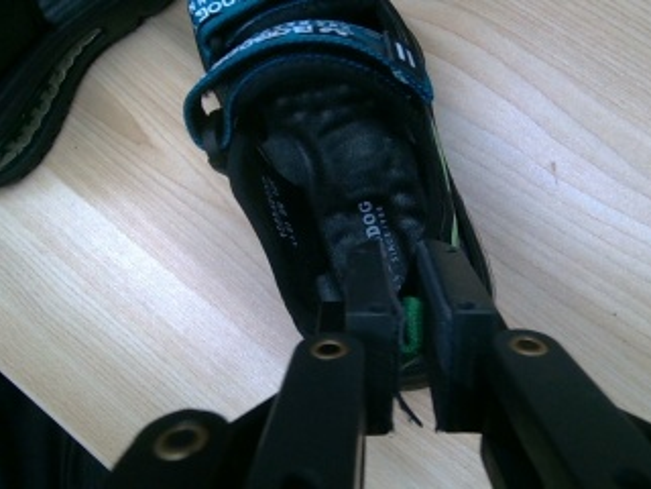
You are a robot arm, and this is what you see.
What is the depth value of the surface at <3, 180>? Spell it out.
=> two hundred twelve millimetres
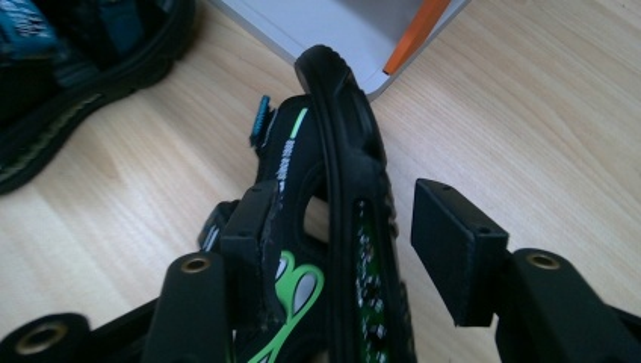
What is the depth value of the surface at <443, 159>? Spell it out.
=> two hundred eleven millimetres
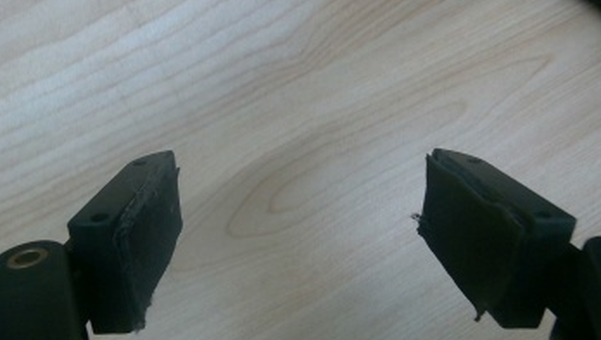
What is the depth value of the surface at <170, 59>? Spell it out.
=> one hundred sixty-six millimetres
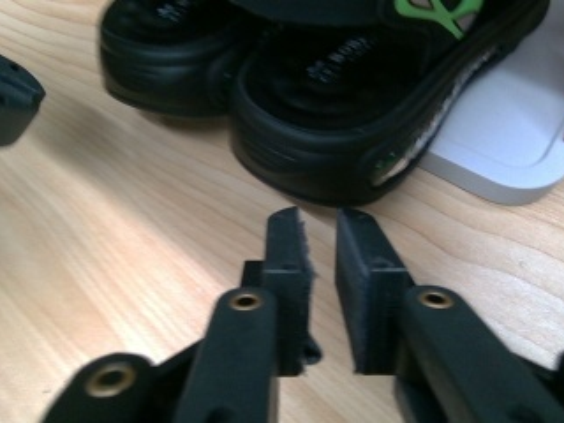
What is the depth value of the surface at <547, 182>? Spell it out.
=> one hundred thirty-eight millimetres
